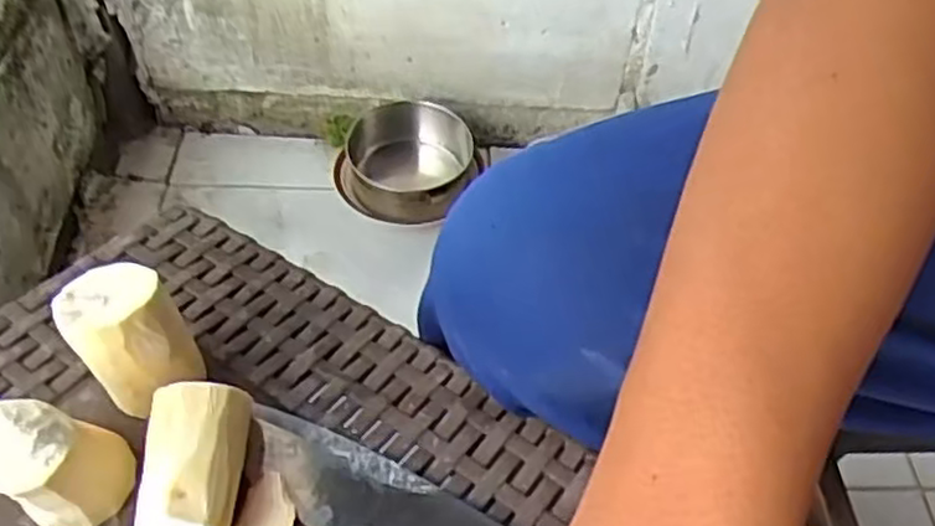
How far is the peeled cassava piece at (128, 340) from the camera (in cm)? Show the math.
Edge pixels: (61, 289), (148, 417)
Physical size ≈ 5.8 cm
Size in the image = √((148 - 61)² + (417 - 289)²) = 155 px
Focal length ≈ 850 px
Distance = focal length × physical size / size in the image = 850 × 5.8 / 155 = 31.8 cm
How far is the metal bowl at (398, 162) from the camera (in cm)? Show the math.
Edge pixels: (333, 167), (482, 167)
Physical size ≈ 17.6 cm
Size in the image = 482 - 333 = 149 px
Distance = focal length × physical size / size in the image = 850 × 17.6 / 149 = 100.4 cm
